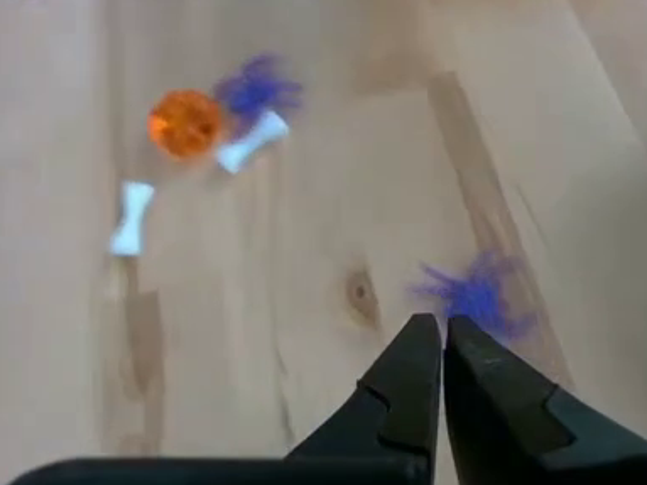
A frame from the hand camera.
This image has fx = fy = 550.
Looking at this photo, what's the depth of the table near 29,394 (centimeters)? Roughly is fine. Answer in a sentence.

The table near 29,394 lies at roughly 17 centimeters from the camera.

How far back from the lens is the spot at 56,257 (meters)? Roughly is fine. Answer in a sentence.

The spot at 56,257 has a depth from the camera of 0.19 meters.

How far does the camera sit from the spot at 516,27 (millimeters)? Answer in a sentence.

The spot at 516,27 has a depth from the camera of 180 millimeters.

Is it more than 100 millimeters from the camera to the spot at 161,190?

yes

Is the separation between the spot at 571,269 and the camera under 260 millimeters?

yes

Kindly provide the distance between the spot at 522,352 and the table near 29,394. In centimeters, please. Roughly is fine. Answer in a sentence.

A straight line from the spot at 522,352 to the table near 29,394 would be 14 centimeters long.

